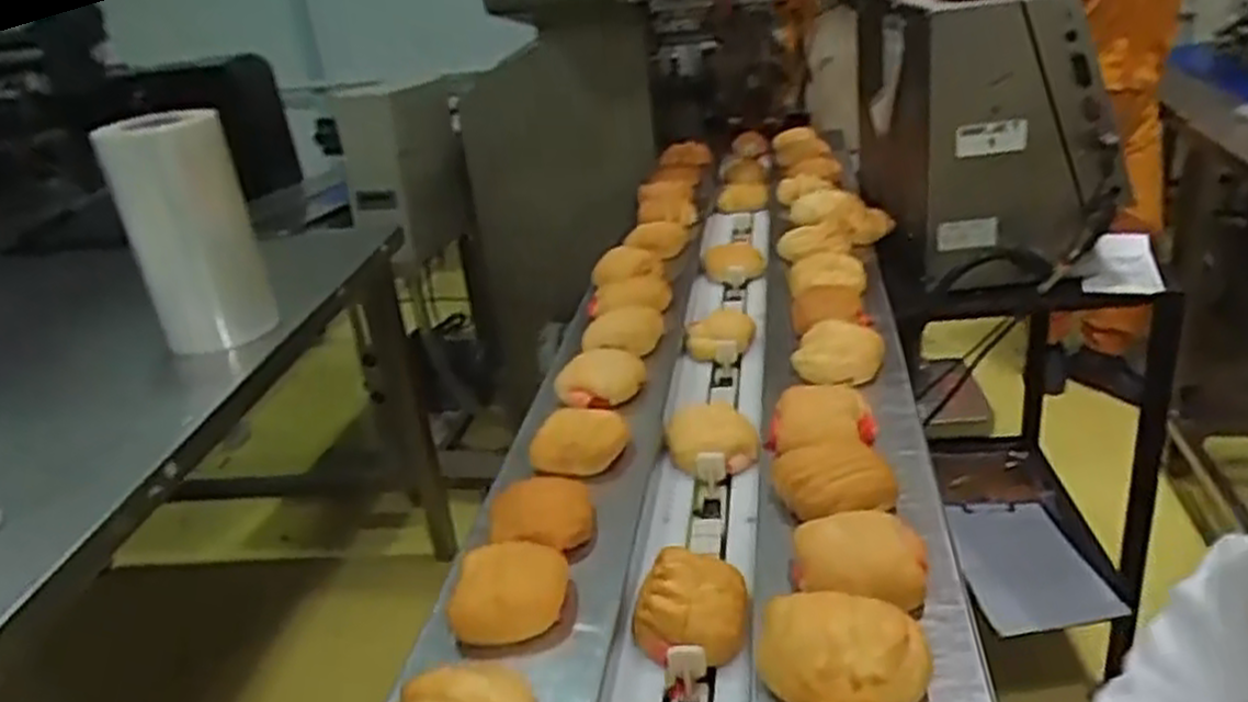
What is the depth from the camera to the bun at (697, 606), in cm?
70.1
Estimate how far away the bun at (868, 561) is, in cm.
66.8
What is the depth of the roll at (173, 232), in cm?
132.1
